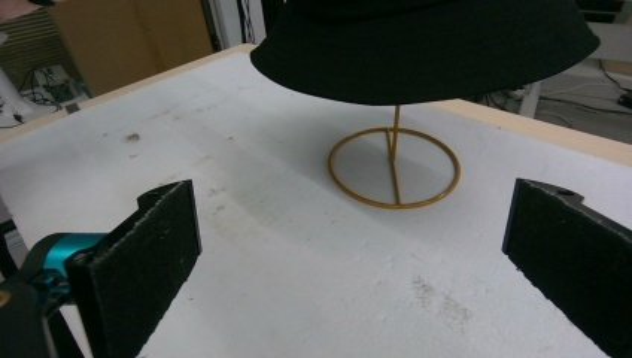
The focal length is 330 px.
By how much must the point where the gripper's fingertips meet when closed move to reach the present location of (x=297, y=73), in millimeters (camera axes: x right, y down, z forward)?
(-23, -88, 140)

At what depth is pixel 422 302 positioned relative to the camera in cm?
26.3

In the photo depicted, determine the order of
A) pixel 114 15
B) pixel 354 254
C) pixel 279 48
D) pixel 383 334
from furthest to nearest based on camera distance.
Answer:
pixel 114 15
pixel 354 254
pixel 279 48
pixel 383 334

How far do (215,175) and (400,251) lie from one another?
0.242 m

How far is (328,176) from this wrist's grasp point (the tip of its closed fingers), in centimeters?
28.0

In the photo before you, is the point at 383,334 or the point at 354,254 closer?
the point at 383,334

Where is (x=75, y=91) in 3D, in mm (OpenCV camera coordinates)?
(-1502, -542, 2008)

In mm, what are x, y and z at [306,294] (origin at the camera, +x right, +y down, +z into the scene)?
(-8, 98, 275)

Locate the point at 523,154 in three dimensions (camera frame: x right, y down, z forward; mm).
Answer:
(259, -30, 401)

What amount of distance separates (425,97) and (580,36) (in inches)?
4.50

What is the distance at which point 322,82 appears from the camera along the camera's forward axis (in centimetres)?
23.7

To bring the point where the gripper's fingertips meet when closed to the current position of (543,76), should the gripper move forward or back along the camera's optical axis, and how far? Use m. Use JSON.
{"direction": "forward", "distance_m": 0.085}

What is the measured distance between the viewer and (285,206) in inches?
14.10

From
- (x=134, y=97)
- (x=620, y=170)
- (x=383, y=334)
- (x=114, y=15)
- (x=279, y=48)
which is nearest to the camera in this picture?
(x=383, y=334)

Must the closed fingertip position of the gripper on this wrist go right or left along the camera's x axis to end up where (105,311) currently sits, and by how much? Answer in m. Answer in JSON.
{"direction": "left", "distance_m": 0.045}

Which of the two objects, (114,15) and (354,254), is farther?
(114,15)

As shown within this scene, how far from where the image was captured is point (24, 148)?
1.616ft

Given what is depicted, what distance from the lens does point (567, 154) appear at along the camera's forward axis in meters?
0.395

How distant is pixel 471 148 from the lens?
41.7cm

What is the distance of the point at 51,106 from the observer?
6.280ft

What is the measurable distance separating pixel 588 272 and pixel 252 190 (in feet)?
1.124

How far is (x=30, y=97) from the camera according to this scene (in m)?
2.009

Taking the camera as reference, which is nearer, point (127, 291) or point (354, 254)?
point (127, 291)

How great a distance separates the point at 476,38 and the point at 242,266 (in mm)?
261

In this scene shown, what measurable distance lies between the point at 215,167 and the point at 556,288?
39.7 centimetres

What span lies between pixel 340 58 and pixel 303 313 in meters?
0.201

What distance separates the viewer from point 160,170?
42.4 cm
